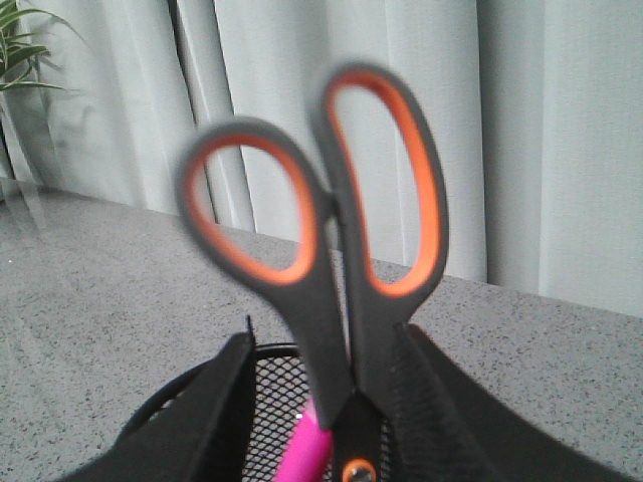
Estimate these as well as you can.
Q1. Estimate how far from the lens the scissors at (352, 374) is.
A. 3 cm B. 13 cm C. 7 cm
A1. B.

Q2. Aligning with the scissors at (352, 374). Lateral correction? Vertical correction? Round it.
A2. 1 cm to the right and 1 cm down

